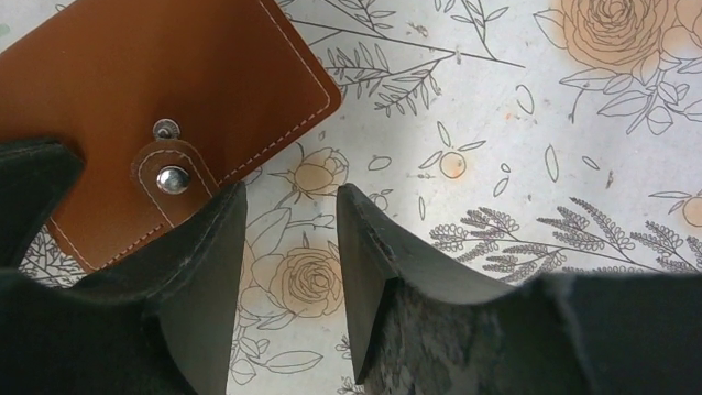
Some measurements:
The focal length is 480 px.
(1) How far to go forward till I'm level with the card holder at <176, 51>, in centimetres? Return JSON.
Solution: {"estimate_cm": 3.2}
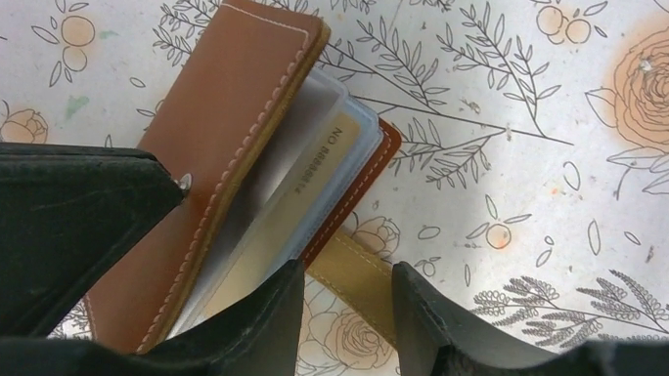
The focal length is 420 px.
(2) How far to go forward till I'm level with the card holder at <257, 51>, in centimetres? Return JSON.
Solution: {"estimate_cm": 1.5}
